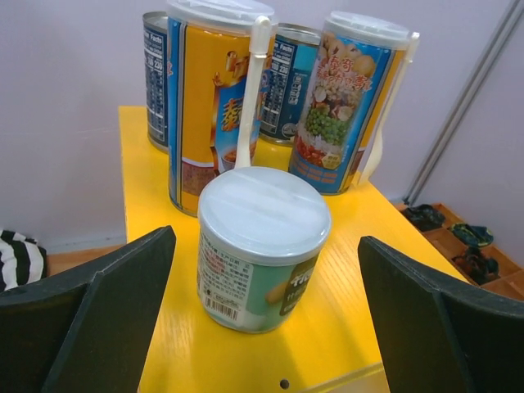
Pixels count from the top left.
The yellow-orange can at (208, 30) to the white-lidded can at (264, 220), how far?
4 inches
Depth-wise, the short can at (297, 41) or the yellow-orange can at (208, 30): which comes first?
the yellow-orange can
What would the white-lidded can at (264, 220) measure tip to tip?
4 inches
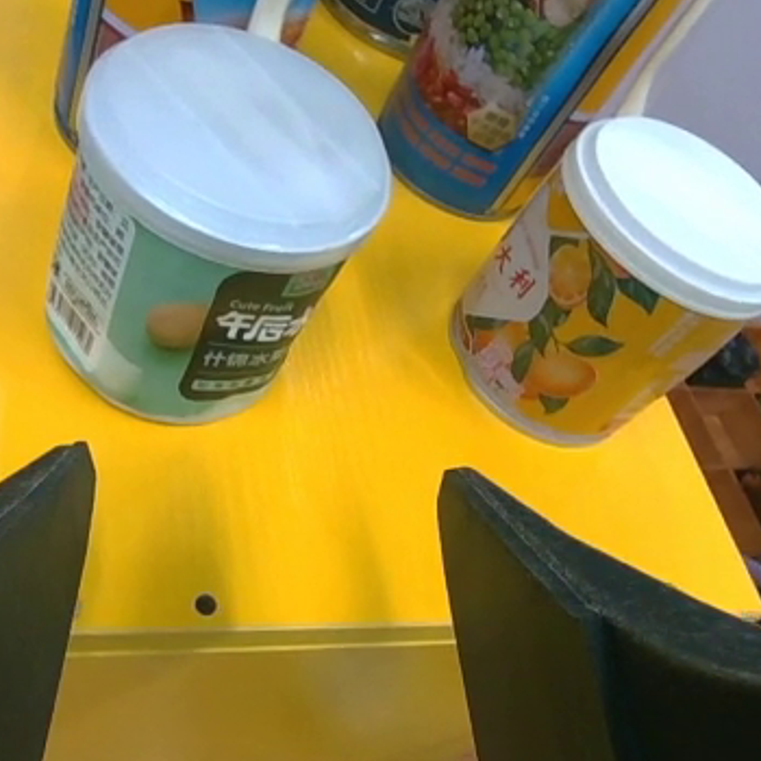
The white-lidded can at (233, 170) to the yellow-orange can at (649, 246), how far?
4 inches
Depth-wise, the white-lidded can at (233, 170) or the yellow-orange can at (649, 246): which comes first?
the white-lidded can
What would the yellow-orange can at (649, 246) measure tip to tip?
4 inches
